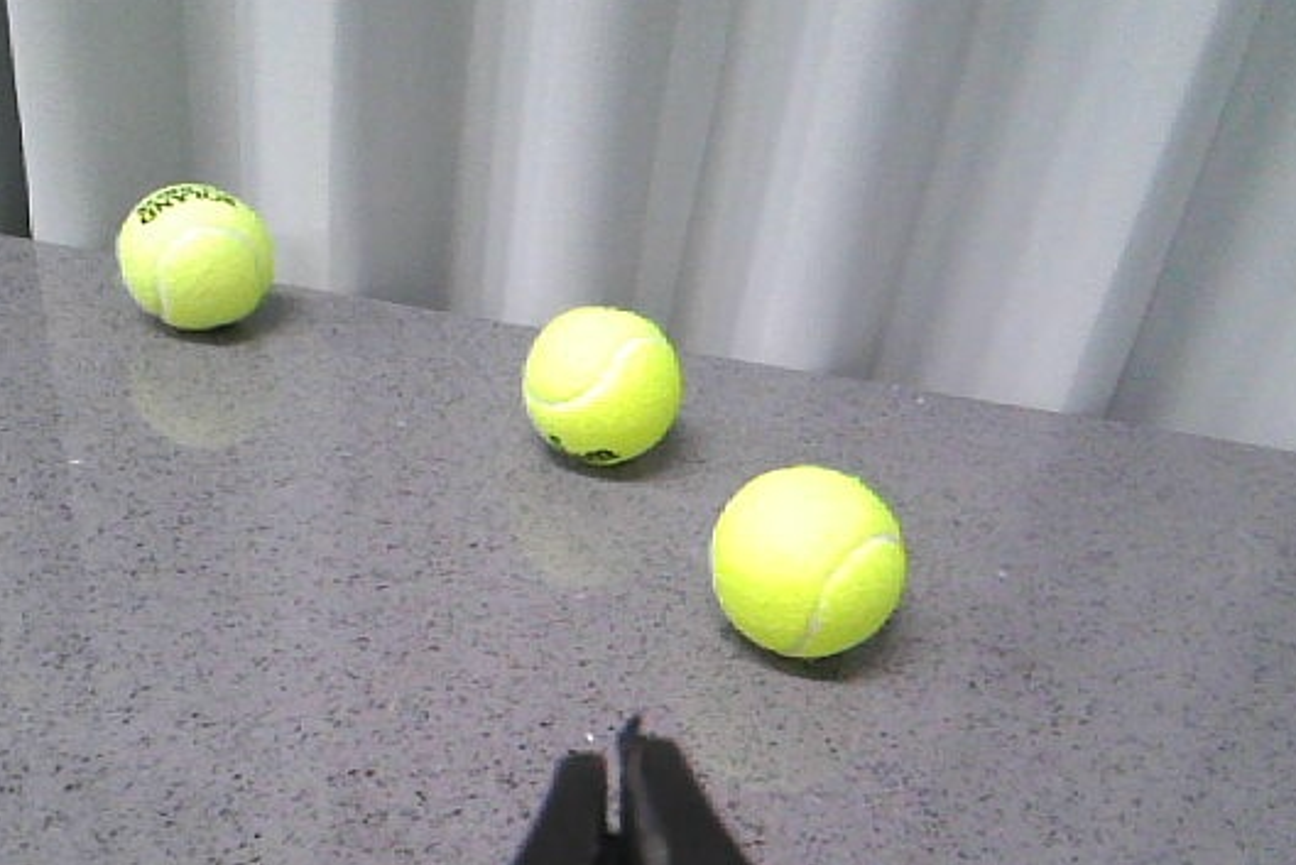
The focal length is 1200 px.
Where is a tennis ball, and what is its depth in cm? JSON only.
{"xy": [807, 545], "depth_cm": 39.7}
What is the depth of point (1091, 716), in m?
0.424
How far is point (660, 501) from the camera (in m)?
0.508
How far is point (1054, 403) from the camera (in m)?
0.646
